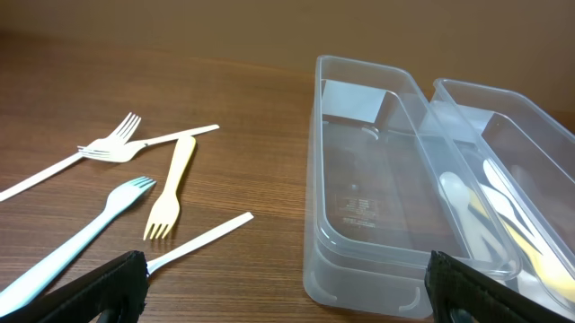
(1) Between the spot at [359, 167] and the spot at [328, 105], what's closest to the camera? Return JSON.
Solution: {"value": "spot at [359, 167]"}
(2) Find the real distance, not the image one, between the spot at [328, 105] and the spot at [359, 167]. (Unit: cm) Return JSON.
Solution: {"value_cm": 11.7}
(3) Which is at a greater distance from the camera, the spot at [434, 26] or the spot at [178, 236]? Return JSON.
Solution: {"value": "spot at [434, 26]"}
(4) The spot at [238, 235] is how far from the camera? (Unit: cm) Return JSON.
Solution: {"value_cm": 27.9}
